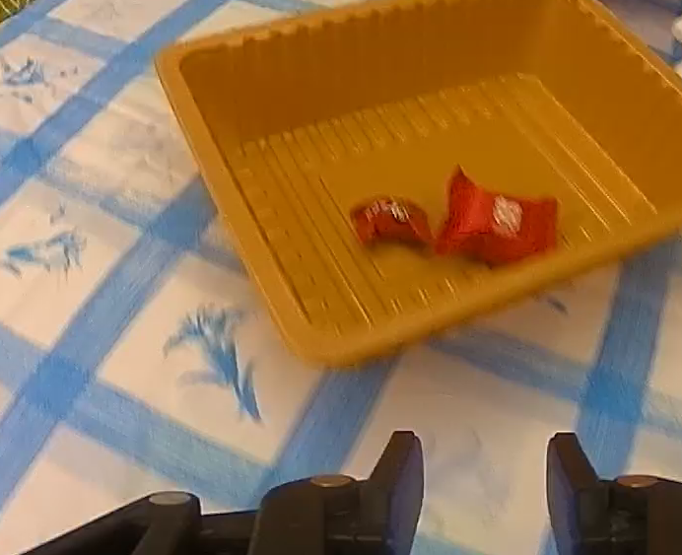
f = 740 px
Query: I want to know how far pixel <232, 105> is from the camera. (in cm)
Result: 40.5 centimeters
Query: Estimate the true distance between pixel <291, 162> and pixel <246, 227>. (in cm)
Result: 12.4 centimeters
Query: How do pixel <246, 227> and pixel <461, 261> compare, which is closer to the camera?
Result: pixel <246, 227>
